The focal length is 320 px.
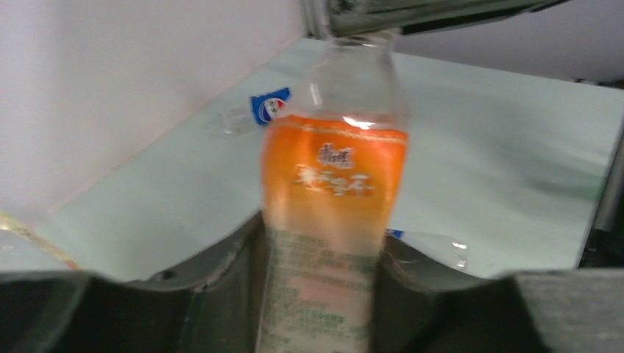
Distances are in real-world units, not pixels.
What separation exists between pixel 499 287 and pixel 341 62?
0.330ft

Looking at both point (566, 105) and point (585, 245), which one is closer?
point (585, 245)

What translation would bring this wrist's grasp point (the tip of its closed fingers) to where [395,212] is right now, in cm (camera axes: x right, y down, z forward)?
(11.2, 2.9, 27.5)

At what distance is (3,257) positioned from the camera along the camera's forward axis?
0.305m

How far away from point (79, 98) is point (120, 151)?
123 millimetres

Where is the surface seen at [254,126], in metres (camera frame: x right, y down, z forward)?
(-0.118, -0.099, 0.621)

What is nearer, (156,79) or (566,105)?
(566,105)

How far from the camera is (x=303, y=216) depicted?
0.101 metres

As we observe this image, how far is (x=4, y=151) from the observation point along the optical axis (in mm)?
501

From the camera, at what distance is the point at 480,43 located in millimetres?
661

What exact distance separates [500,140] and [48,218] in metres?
0.772

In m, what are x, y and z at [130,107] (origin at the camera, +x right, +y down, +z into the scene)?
(-0.363, -0.137, 0.620)

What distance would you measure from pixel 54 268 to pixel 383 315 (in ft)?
1.350

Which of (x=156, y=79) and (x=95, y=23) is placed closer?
(x=95, y=23)

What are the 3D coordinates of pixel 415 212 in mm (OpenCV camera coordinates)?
(134, 46, 419)

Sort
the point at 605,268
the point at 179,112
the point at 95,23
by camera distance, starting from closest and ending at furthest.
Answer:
the point at 605,268
the point at 95,23
the point at 179,112

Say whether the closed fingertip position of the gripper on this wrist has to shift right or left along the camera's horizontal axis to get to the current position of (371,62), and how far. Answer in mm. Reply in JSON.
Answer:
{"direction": "right", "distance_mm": 24}

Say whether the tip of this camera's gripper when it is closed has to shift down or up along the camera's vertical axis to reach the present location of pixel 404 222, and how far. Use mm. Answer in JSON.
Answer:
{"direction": "down", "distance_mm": 41}

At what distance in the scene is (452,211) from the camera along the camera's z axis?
408 mm

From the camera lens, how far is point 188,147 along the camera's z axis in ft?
2.044

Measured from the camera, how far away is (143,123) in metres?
0.648

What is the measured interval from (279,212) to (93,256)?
50.4cm

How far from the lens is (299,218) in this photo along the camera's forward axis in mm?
101

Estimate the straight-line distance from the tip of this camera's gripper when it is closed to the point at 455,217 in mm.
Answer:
313

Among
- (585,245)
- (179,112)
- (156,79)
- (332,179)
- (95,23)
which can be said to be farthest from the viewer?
(179,112)

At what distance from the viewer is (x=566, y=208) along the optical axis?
0.381 meters

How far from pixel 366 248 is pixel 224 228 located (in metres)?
0.394
